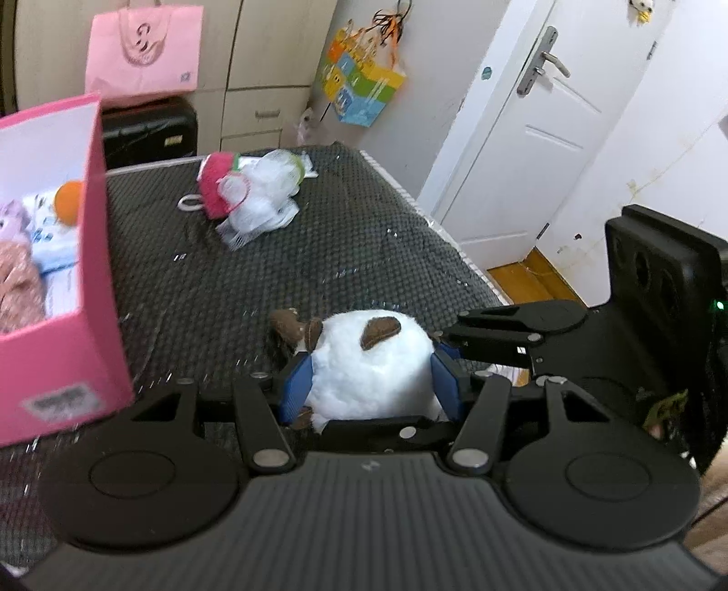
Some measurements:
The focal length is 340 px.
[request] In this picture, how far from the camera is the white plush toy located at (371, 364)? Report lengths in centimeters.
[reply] It's roughly 15.3 cm from the lens.
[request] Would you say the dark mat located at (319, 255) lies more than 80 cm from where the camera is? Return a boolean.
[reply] false
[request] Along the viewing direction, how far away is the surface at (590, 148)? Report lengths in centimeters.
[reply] About 113.9 cm from the camera.
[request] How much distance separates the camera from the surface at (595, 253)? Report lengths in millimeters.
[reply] Roughly 1344 mm.
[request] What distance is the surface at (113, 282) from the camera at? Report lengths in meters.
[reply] The surface at (113, 282) sits about 0.227 m away.
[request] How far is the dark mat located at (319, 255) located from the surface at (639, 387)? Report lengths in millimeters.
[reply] approx 281 mm
